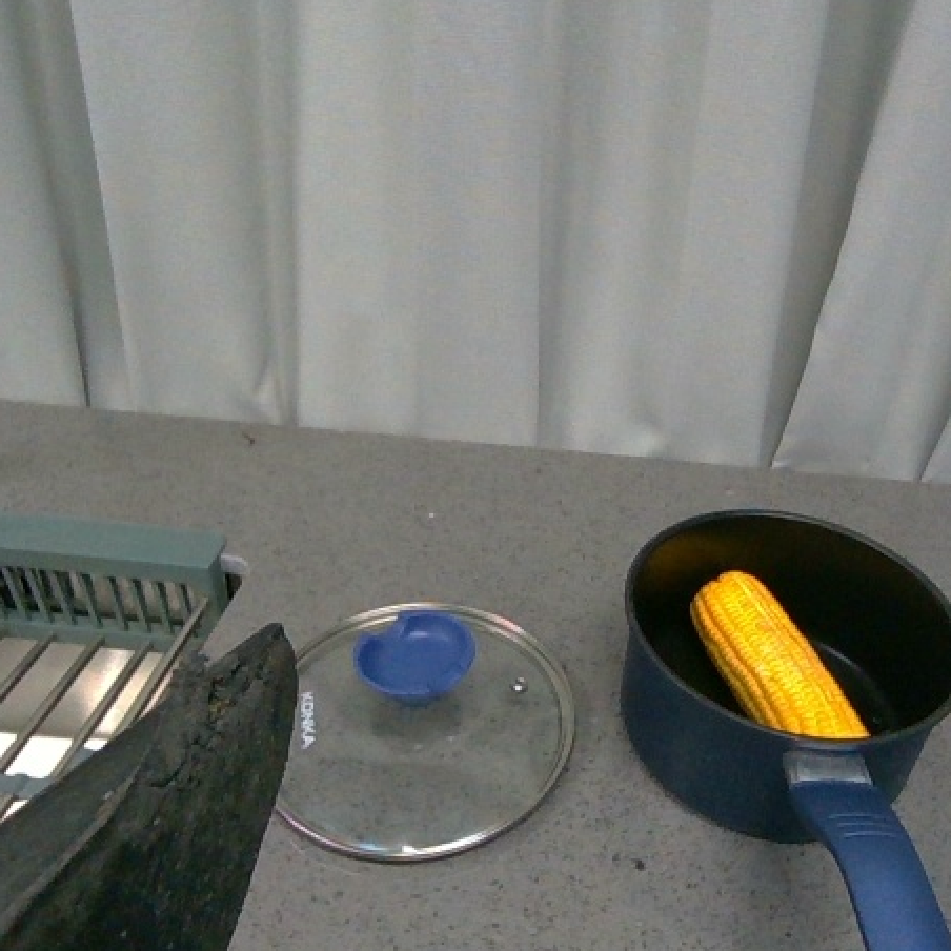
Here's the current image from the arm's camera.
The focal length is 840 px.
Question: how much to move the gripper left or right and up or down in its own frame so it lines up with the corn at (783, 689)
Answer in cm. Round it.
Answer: 10 right / 22 down

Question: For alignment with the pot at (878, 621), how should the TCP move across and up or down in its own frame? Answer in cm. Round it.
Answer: 17 right / 23 down

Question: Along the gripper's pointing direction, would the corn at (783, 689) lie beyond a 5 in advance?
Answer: Yes.

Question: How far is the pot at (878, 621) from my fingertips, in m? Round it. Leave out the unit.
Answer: 0.41

